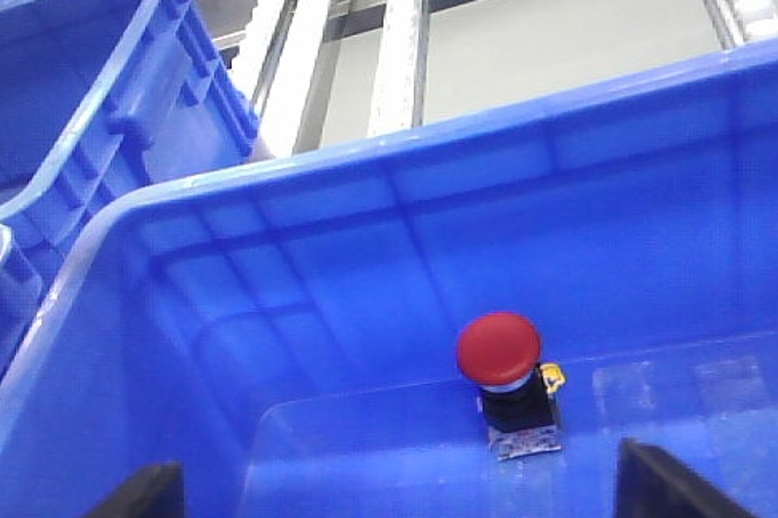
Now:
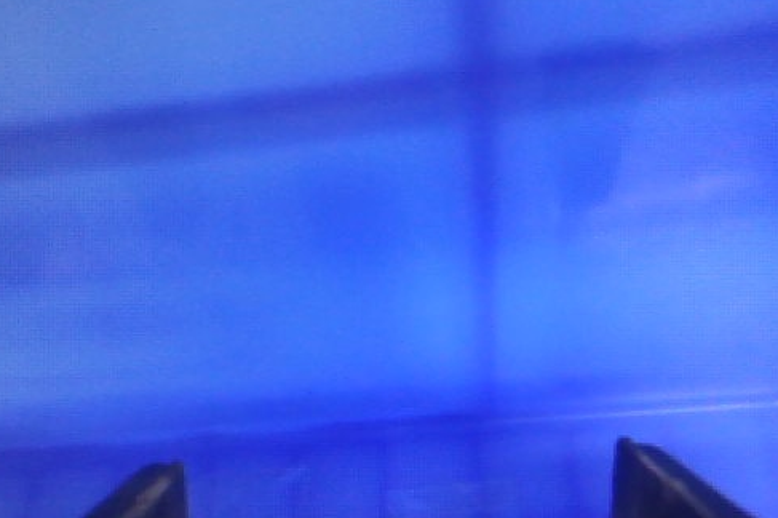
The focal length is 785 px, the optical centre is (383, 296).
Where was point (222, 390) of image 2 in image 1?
[615, 302]
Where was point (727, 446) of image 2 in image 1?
out of view
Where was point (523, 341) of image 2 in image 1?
[748, 262]
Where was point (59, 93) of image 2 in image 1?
[620, 147]
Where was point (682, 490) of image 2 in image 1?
on the gripper
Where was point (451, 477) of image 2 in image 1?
[719, 361]
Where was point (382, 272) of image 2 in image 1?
[693, 216]
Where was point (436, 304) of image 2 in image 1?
[712, 236]
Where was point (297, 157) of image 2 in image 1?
[674, 164]
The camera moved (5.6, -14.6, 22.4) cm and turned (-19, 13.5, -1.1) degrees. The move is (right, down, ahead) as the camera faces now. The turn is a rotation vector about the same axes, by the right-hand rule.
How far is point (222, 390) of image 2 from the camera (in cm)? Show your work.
Same point in image 1: (615, 302)
Lens distortion: small
Corrected for the turn = (615, 302) rotated by (19, -13.5, 1.1) degrees = (431, 39)
Disparity in y = 39 - 390 = -351 px
Pixels from centre = 39 - 296 = -257 px
Depth = (focal length * move down - pixels from centre * move ahead) / disparity = (785 * (-14.6) - (-257) * 22.4) / (-351) = (-11461 - (-5756.8)) / (-351) = -5704.2 / (-351) = 16.3 cm
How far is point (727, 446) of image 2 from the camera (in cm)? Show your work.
Same point in image 1: out of view, so can't triangulate
Estimated depth ≈ 18.7 cm
